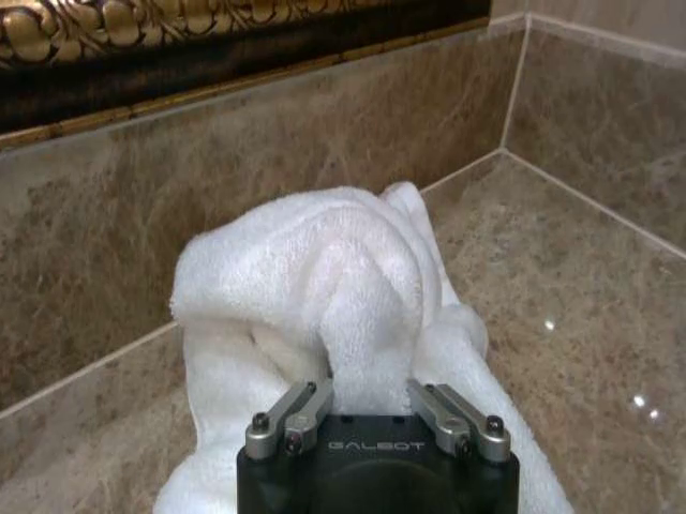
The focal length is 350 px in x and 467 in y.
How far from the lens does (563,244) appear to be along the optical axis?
0.33 meters

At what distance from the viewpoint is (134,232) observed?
0.711 feet

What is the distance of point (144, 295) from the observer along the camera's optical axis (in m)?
0.23

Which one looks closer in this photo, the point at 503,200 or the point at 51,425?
the point at 51,425

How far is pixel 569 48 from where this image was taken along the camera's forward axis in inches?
13.63

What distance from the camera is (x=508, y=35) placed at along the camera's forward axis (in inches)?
14.01

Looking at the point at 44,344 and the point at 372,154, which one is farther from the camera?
the point at 372,154

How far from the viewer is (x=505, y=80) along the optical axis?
0.38 m

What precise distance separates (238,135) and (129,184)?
6.9 cm

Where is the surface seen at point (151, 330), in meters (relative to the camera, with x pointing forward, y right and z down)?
(0.250, -0.142, 0.037)

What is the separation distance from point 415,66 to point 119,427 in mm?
291

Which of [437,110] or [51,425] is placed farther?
[437,110]

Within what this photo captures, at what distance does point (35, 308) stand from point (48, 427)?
54 mm

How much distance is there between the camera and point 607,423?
22.2 centimetres

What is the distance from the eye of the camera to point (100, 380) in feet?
0.74

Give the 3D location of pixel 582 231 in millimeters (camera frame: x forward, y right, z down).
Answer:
(337, 223, -21)

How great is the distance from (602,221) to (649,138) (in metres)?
0.06

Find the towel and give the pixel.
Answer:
(322,278)
